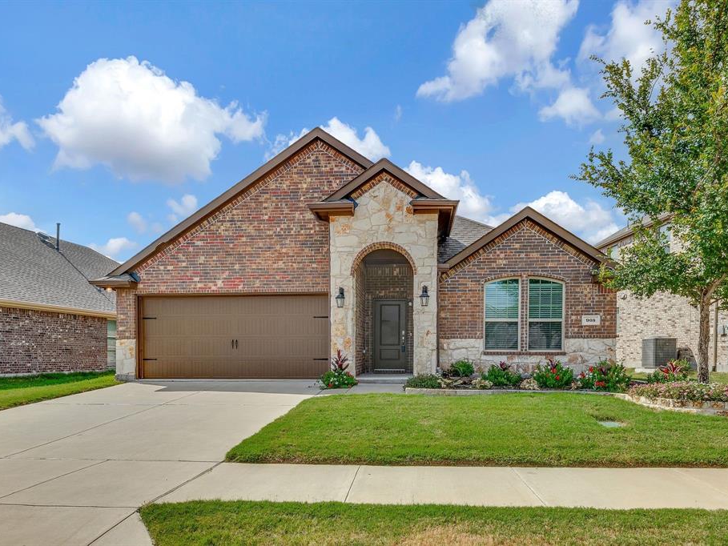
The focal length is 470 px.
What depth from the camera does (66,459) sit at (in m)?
6.11

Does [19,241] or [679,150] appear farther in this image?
[19,241]

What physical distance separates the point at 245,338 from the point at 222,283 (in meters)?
1.66

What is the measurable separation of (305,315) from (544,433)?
7.71 metres

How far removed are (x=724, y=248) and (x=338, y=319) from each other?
27.0 ft

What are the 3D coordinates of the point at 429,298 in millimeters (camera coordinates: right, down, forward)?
(1661, 635, 11920)

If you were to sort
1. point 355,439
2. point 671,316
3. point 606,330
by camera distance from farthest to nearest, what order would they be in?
point 671,316 → point 606,330 → point 355,439

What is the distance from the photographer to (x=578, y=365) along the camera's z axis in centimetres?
1180

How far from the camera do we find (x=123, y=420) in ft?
27.1

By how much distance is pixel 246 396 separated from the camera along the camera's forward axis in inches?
404

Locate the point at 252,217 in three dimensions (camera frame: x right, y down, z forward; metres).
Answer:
(-3.12, -1.56, 13.24)

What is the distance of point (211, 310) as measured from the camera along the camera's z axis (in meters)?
13.3

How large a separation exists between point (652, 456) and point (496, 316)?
21.2 feet

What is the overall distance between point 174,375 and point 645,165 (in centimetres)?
1272

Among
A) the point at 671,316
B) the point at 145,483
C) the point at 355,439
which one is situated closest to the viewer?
the point at 145,483

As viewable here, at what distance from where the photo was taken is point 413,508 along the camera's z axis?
426 cm

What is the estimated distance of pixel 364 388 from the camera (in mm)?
11016

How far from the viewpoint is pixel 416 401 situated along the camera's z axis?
8.82 m

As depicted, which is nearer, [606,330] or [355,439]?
[355,439]

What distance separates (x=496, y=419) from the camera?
24.2ft

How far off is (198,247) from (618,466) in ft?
36.9

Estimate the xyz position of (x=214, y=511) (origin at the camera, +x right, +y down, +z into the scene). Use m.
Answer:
(-1.35, 2.15, 4.27)
